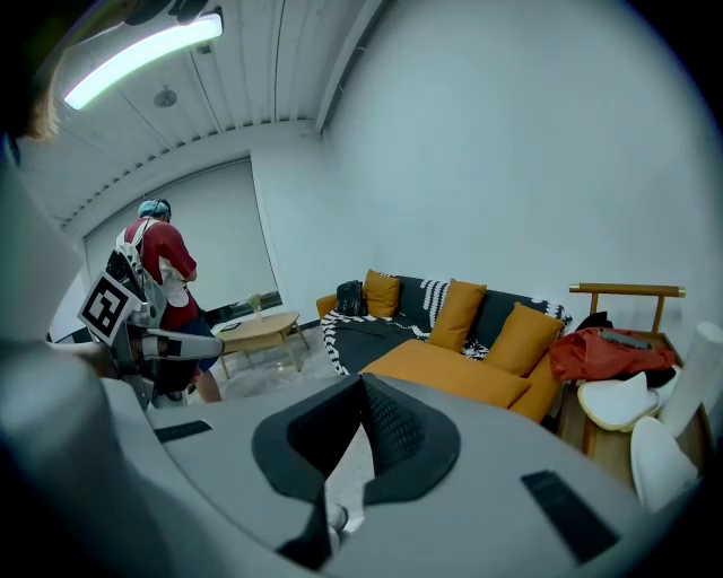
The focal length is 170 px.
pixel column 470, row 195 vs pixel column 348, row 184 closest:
pixel column 470, row 195
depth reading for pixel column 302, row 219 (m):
2.01
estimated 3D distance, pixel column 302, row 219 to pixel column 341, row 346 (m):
1.71
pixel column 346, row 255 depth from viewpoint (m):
2.19
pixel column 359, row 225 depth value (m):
1.73
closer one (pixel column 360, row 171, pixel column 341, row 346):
pixel column 341, row 346
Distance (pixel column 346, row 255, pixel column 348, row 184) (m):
0.87
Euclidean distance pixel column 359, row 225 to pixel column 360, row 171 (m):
0.54
